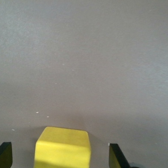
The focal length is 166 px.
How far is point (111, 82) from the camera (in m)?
0.19
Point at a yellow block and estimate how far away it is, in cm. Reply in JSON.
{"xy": [62, 159], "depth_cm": 14.3}
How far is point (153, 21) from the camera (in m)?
0.18
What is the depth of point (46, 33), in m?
0.19
